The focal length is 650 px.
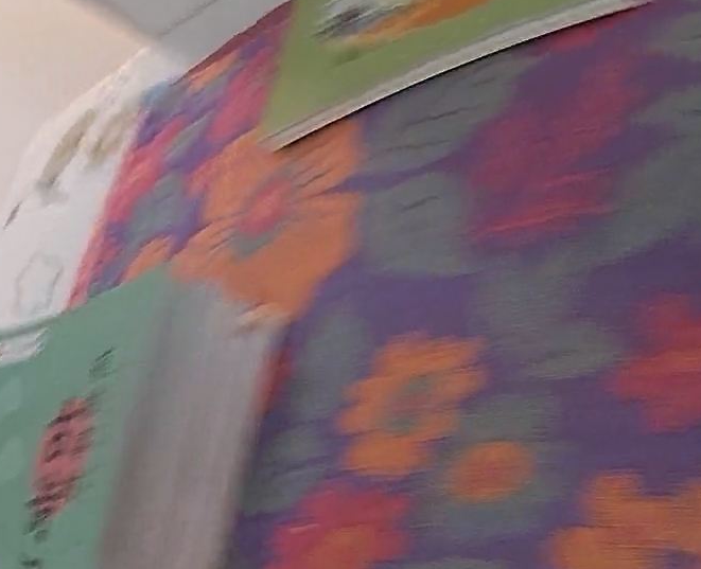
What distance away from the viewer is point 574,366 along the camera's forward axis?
15.8 cm

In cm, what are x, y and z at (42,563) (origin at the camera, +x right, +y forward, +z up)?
(-10.5, 18.9, -9.0)

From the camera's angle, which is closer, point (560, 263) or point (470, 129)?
point (560, 263)

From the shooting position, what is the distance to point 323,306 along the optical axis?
0.223 meters

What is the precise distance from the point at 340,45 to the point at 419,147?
89 millimetres

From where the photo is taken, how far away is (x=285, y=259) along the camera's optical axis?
248 mm

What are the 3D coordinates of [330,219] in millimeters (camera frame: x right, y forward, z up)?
(-7, 243, 24)

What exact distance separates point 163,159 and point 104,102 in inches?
9.66

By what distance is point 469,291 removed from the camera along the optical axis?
189 mm

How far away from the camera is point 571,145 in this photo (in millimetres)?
191

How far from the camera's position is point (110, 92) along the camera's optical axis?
0.558 metres

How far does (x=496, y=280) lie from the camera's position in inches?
7.30

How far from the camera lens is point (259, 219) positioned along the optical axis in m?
0.271

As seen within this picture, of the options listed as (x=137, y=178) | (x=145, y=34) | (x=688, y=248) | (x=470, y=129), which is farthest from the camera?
(x=145, y=34)

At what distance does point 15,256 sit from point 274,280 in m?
0.401

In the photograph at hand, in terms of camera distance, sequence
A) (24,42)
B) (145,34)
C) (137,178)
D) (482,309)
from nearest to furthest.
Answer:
(482,309), (137,178), (145,34), (24,42)

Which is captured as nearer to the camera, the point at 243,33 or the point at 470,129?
the point at 470,129

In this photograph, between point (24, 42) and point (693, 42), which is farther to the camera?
point (24, 42)

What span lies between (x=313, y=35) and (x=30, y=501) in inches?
9.88

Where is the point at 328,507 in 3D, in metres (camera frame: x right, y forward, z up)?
(-0.006, 0.183, -0.065)

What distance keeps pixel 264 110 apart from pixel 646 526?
0.798 ft

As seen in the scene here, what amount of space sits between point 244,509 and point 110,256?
20.8 centimetres

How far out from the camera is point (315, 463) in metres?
0.193
